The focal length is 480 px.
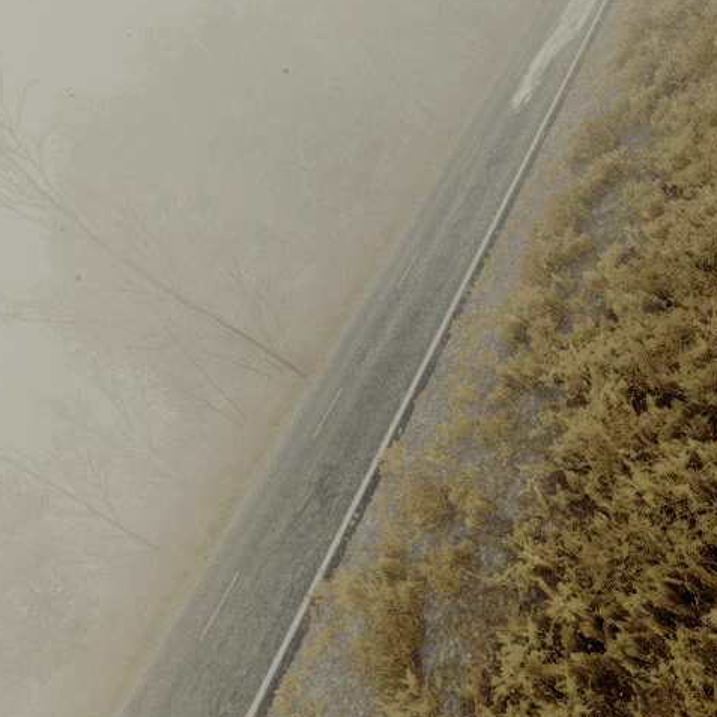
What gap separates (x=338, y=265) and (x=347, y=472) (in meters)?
21.8

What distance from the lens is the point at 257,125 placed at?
30087 millimetres

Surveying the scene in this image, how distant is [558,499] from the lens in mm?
4664

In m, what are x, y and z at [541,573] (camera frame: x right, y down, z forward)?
(1.71, 2.02, 4.40)

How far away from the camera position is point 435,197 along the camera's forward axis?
1740 centimetres

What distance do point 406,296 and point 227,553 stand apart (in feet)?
26.3

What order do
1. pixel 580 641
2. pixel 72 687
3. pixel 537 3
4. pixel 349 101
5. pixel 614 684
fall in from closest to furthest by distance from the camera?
pixel 614 684
pixel 580 641
pixel 72 687
pixel 537 3
pixel 349 101

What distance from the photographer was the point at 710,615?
3.00m

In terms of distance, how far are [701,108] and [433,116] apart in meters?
31.4

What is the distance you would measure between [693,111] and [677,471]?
5.90 m

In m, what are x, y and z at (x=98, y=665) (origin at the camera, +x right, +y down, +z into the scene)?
(-9.78, 11.54, 16.75)

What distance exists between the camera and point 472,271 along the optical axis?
10.1m

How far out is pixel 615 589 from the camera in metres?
3.66

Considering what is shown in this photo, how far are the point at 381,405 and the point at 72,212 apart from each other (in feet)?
42.7

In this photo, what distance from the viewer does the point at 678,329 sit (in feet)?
15.7

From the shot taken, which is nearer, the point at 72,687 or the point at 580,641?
the point at 580,641

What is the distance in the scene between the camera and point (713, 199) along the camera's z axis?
17.1 feet

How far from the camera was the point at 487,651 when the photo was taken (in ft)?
13.9

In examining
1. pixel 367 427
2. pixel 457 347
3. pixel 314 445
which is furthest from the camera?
pixel 314 445

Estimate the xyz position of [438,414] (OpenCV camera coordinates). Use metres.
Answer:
(1.28, 0.93, 7.80)

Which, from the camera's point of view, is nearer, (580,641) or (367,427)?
(580,641)

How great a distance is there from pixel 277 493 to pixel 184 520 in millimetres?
11277
